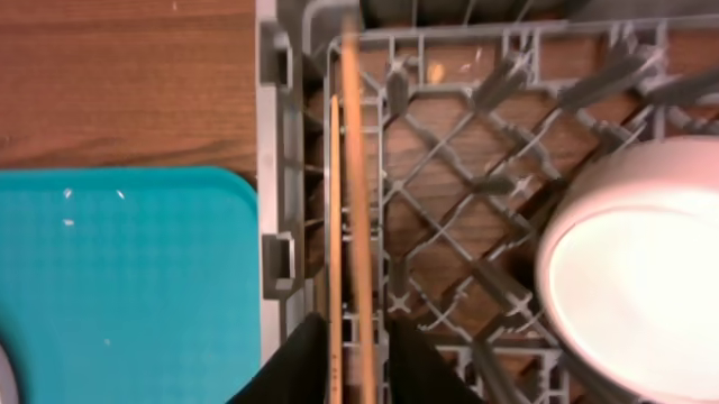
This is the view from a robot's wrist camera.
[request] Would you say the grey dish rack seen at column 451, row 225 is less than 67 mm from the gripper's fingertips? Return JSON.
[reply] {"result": false}
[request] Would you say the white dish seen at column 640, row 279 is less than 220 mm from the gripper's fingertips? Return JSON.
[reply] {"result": true}
